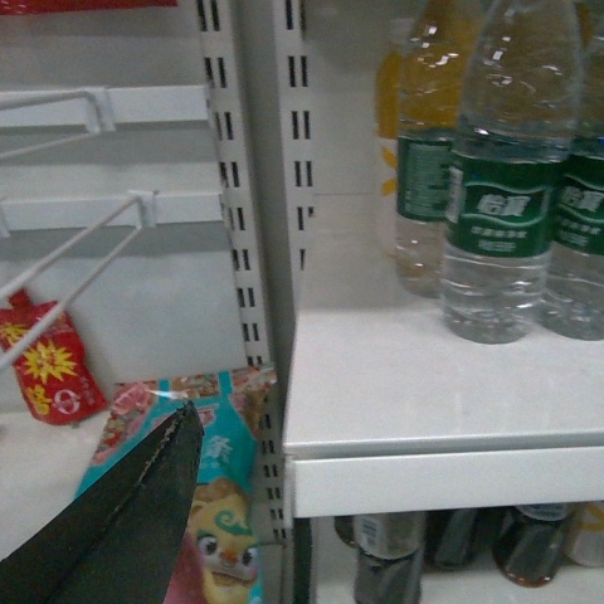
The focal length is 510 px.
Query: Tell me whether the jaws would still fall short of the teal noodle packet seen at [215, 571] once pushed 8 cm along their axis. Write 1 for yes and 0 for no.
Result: 1
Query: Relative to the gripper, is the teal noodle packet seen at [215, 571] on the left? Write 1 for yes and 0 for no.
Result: 1
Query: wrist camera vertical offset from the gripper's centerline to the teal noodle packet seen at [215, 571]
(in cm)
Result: down 31.6 cm
